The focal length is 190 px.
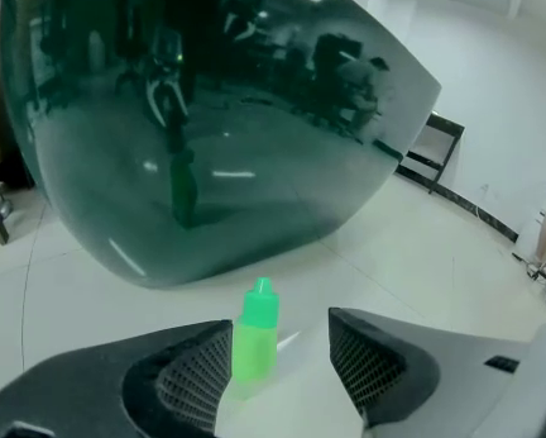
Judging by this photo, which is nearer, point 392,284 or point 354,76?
point 354,76

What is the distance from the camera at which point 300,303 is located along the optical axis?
0.384 m

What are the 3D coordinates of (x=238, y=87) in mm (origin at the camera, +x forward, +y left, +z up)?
(170, 36, 132)

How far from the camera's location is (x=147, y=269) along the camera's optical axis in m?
0.291

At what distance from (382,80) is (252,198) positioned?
29.3cm

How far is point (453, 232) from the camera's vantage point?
3.294ft

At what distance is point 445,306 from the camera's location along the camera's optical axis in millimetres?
434

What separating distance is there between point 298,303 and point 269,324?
0.278 m

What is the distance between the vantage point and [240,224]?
319 millimetres

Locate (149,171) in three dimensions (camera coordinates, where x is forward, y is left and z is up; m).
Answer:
(0.185, 0.134, 0.052)

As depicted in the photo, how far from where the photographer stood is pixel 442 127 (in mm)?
1480

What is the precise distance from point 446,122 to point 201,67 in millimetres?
2432

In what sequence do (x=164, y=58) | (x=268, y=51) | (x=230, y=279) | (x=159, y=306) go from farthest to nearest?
1. (x=230, y=279)
2. (x=159, y=306)
3. (x=268, y=51)
4. (x=164, y=58)

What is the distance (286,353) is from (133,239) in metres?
0.303

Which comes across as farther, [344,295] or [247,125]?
[344,295]

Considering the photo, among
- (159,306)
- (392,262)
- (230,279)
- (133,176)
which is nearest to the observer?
(133,176)

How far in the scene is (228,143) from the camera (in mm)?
209

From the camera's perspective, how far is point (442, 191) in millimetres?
1975

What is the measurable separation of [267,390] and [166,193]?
12.30 inches

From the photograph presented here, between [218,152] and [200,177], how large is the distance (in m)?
0.038

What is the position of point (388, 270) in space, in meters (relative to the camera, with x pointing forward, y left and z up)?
(0.542, -0.369, -0.163)

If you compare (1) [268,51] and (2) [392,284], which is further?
(2) [392,284]

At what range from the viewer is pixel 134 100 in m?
0.133
